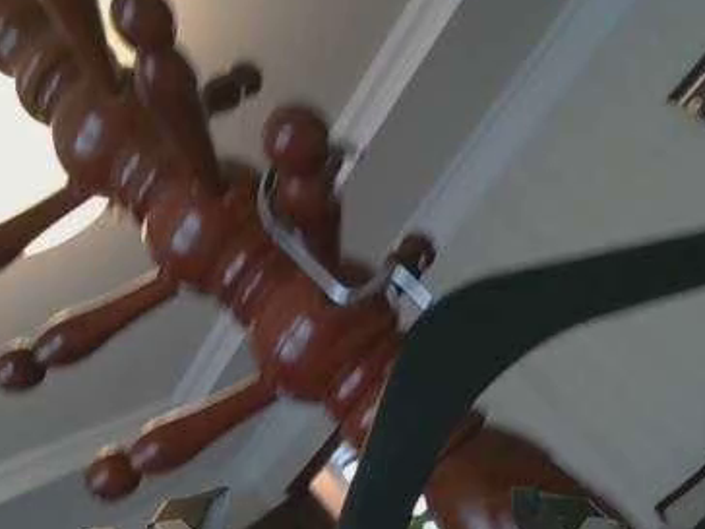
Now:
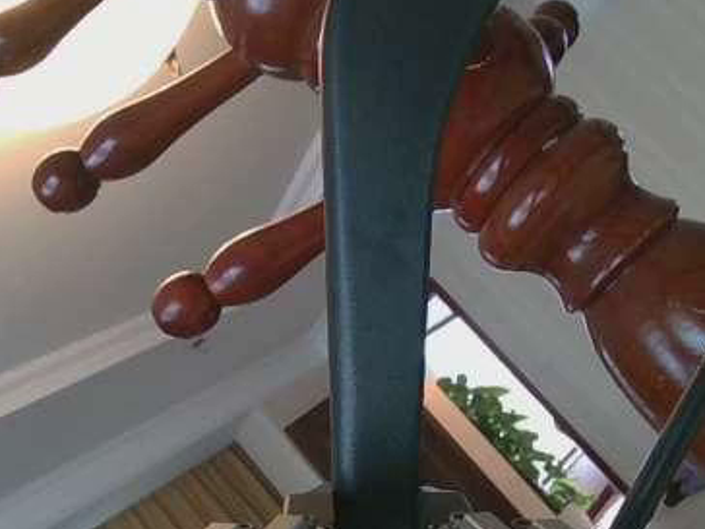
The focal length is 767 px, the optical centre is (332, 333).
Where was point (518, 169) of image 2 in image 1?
[369, 381]
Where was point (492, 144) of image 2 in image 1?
[353, 360]
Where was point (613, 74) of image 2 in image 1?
[522, 224]
